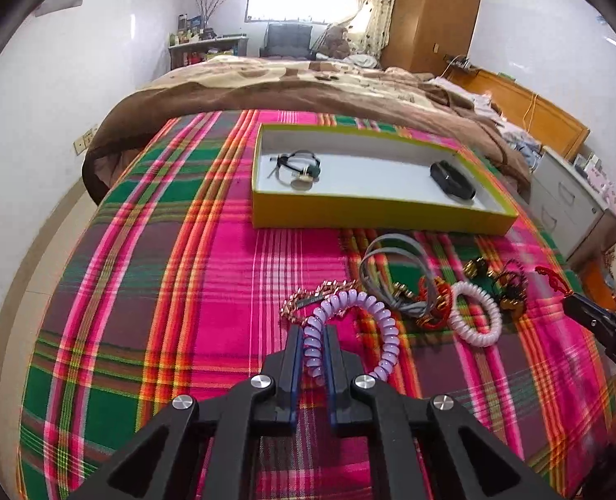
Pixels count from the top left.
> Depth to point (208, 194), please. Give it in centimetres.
21.9cm
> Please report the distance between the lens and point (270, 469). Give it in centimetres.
8.7cm
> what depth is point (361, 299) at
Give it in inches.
5.2in
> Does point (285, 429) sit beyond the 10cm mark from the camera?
nope
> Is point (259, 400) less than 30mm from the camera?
nope
